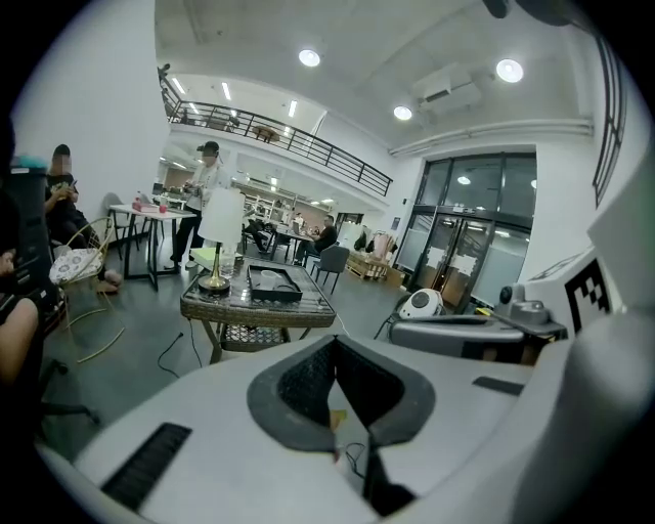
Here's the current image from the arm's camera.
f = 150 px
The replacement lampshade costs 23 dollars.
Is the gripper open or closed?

Open

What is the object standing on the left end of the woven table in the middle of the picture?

A table lamp

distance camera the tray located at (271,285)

Depth: 0.62 m.

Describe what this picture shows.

A fisheye view of a large white room with a mezzanine, a woven table holding a lamp and a black tray, several people sitting or standing, and pale robot parts in the foreground.

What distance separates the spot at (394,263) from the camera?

The camera is 4.93 m from the spot at (394,263).

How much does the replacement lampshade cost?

23 dollars

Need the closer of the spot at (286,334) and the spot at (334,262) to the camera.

The spot at (286,334) is in front.

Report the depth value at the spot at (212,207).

Looks like 0.41 m.

